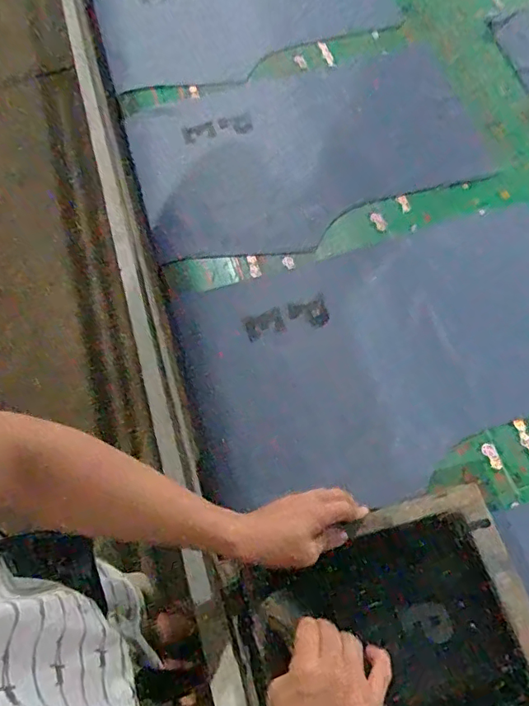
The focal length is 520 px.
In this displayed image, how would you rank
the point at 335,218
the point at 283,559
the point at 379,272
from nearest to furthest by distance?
1. the point at 283,559
2. the point at 379,272
3. the point at 335,218

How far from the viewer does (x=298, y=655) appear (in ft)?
1.363

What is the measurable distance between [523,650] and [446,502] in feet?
0.515

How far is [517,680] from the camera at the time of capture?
0.493m

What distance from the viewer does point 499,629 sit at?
1.705 feet

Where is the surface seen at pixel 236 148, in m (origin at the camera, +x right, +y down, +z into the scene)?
(-0.046, -0.325, 0.852)

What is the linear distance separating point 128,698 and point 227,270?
54.2cm

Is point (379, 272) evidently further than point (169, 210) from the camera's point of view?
No

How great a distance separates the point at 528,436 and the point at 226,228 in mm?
552

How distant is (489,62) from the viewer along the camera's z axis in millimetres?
906

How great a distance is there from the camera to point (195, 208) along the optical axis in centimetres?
85.9

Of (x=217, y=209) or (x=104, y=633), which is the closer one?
(x=104, y=633)

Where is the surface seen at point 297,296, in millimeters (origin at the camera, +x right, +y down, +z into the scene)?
(48, -80, 754)

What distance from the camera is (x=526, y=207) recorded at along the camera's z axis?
84.1 cm

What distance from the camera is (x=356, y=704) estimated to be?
411 mm

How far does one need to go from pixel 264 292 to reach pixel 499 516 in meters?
0.424

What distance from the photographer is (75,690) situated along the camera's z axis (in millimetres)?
374

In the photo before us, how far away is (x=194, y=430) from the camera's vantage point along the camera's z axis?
0.789 m

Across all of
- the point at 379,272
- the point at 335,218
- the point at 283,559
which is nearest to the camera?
the point at 283,559

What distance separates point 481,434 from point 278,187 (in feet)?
1.634

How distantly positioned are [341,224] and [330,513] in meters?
0.472

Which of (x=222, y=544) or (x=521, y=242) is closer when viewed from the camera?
(x=222, y=544)

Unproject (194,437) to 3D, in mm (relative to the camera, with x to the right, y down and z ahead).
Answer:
(-108, 130, 786)
